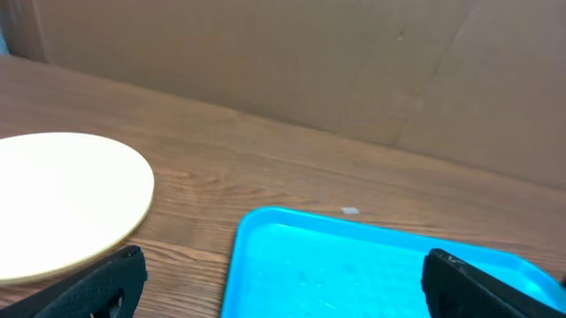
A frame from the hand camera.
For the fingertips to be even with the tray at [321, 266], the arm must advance 15.7 cm.
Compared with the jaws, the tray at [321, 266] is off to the right.
